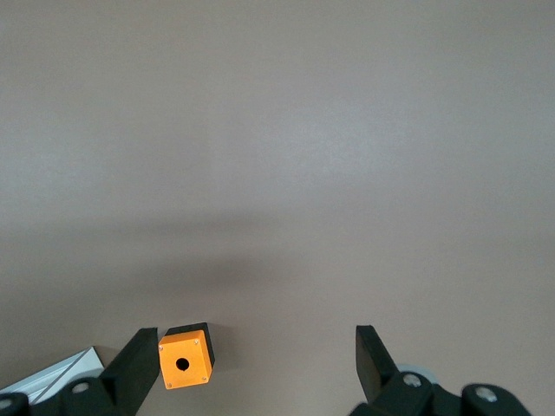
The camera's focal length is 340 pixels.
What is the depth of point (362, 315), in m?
0.607
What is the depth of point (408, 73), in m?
0.561
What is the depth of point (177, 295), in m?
0.601
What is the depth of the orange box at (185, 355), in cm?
55.9
